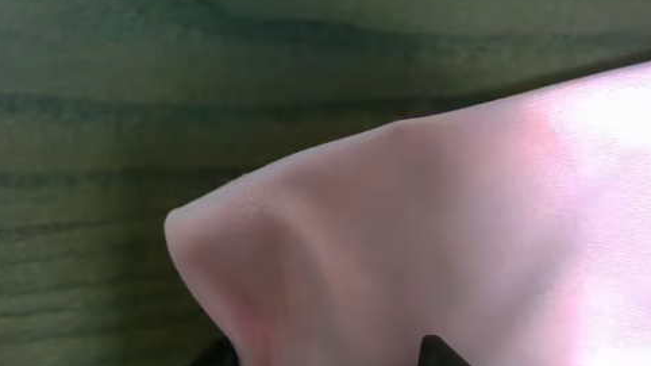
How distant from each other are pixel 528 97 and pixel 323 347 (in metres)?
0.072

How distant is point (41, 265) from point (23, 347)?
20 millimetres

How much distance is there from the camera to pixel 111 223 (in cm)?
10.2

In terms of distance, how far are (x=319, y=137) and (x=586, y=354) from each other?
77mm

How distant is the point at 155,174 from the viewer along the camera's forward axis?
10.3cm

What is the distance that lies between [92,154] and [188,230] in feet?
0.105

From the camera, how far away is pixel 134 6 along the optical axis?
0.107 metres

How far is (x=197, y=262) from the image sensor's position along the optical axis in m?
0.094

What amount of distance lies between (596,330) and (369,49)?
0.082m

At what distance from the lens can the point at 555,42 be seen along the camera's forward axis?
0.342 ft

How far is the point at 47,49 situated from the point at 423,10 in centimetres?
9.1

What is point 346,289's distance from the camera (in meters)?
0.095

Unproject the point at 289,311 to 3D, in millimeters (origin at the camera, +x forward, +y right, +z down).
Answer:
(95, -8, 28)

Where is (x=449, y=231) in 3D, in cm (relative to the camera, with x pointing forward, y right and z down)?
(9.7, 2.7, 1.1)

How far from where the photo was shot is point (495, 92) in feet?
0.339

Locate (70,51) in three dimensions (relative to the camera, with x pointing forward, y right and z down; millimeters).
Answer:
(106, -61, -32)

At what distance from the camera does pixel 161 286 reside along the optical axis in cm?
10.0

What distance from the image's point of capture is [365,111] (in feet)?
0.339
